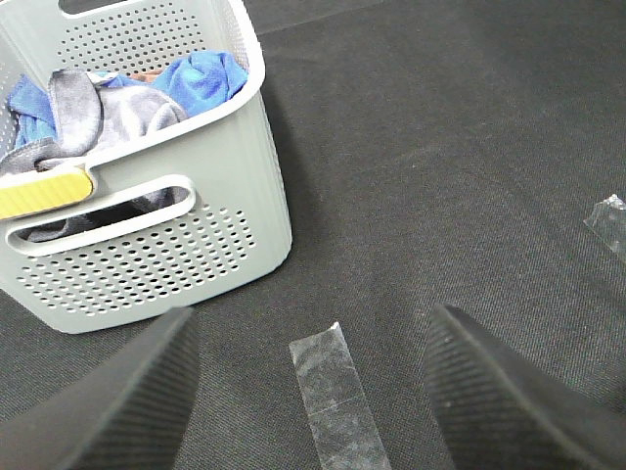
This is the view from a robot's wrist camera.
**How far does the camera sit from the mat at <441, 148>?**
517 millimetres

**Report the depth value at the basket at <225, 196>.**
346 millimetres

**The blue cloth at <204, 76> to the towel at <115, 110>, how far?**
97 millimetres

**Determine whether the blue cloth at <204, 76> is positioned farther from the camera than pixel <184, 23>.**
nope

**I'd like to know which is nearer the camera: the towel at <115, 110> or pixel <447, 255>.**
pixel <447, 255>

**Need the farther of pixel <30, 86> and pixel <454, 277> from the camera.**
pixel <30, 86>

